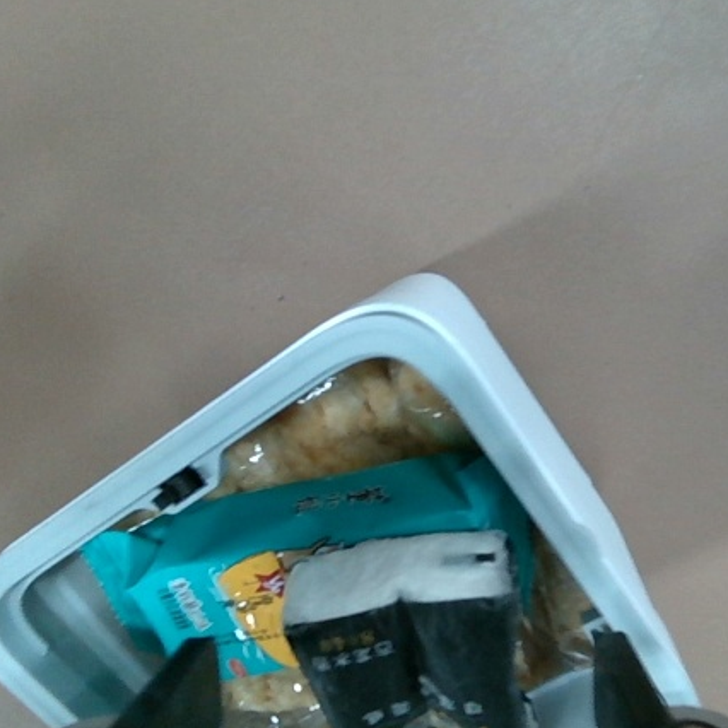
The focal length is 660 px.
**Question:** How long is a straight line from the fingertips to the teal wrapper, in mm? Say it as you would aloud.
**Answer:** sixty-seven millimetres

